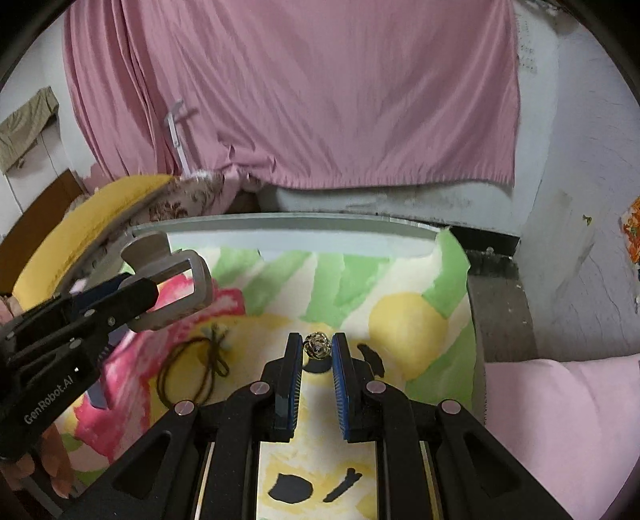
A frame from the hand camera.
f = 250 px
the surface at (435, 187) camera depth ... 95.0 cm
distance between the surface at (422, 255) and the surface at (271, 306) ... 12.2 cm
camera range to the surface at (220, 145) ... 100.1 cm
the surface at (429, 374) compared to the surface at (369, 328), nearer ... the surface at (429, 374)
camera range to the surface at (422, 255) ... 17.9 cm
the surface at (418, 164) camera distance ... 87.0 cm
